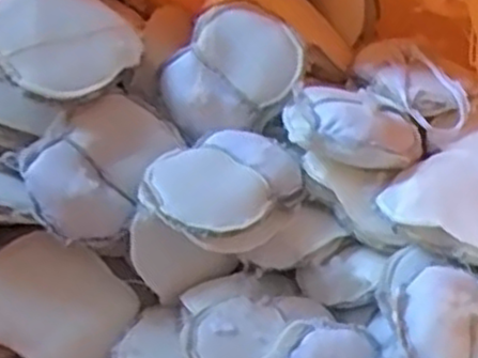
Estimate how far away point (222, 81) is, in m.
0.91
